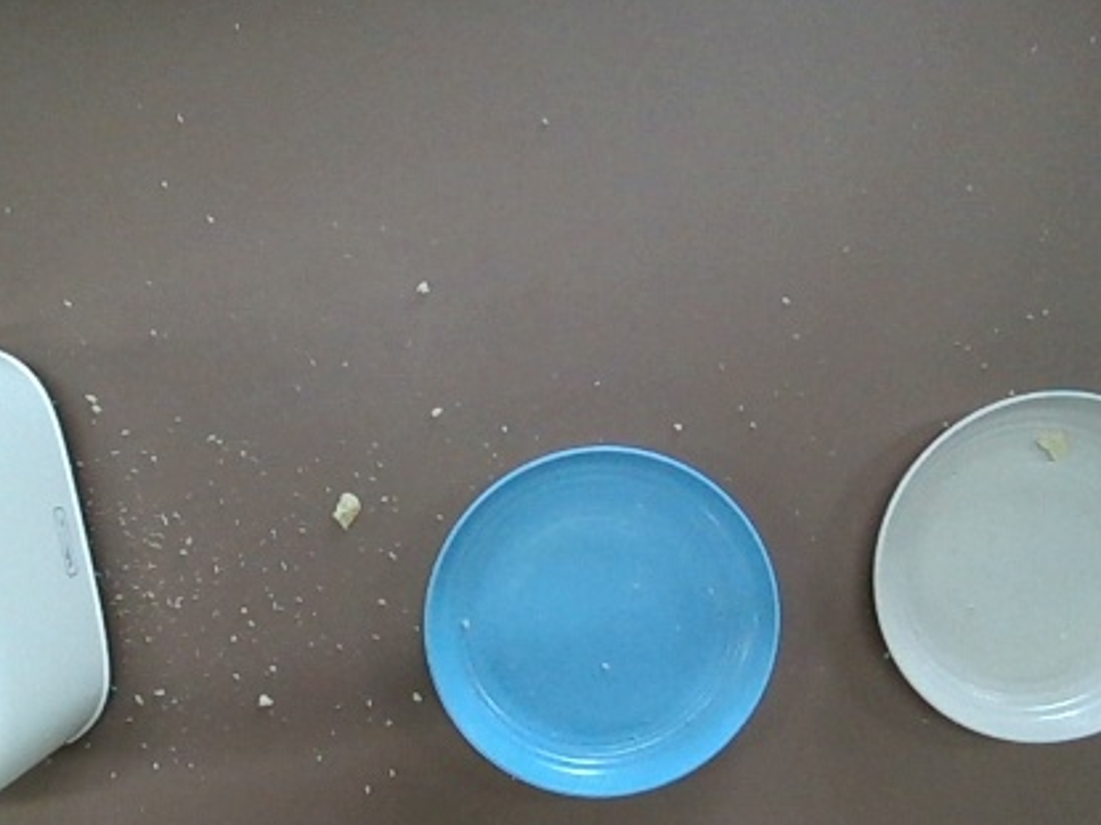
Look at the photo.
The physical width of the blue plate at x=606, y=595 comes out to 196 millimetres.
The range from the camera to the blue plate at x=606, y=595 is 587 millimetres.
